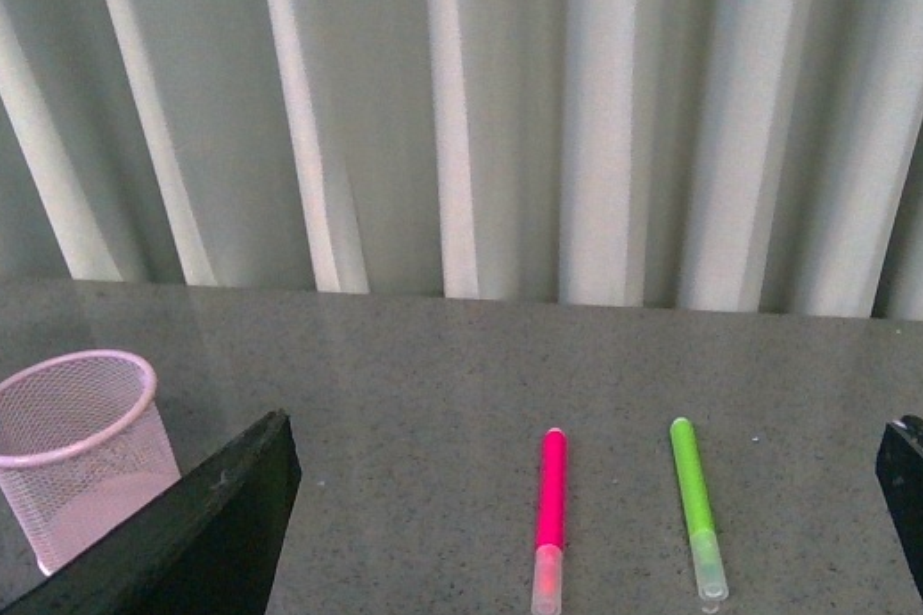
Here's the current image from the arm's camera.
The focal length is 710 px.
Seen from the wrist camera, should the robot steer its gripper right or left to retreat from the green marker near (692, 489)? left
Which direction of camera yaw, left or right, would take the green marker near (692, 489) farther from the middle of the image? left
